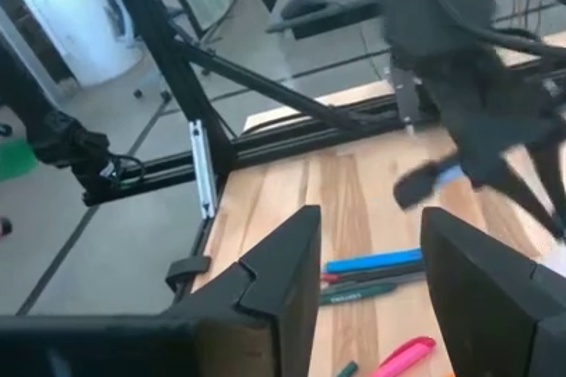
Query: Cutting the print down the middle and keeping only the left piece, would you still have most of the pink pen @ [417, 346]?
Result: no
Query: Suppose the gripper grabbed at its current spot and missed the pink pen @ [417, 346]; from the camera's view, was the pink pen @ [417, 346] to the right or left of the miss?
Result: right
